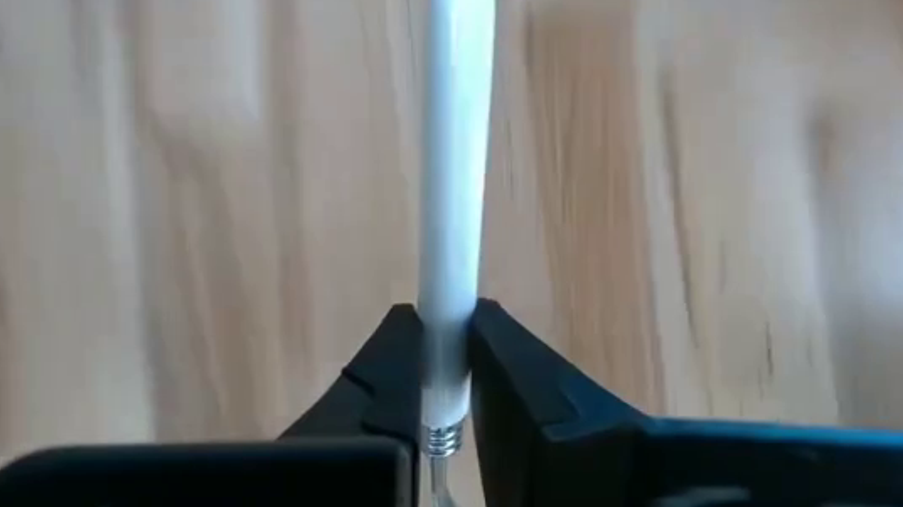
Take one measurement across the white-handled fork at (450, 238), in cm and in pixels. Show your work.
Actual size ≈ 1.0 cm
Edges: (421, 237), (480, 240)
Apparent size = √((480 − 421)² + (240 − 237)²) = 59 px
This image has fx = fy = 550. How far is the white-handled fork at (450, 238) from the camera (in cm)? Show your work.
Distance from the camera = focal length × actual size / apparent size = 550 × 1.0 / 59 = 9.3 cm
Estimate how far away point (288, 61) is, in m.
0.182
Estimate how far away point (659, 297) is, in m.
0.179
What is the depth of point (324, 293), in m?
0.175
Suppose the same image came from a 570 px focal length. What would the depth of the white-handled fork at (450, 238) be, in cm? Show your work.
Distance from the camera = focal length × actual size / apparent size = 570 × 1.0 / 59 = 9.7 cm
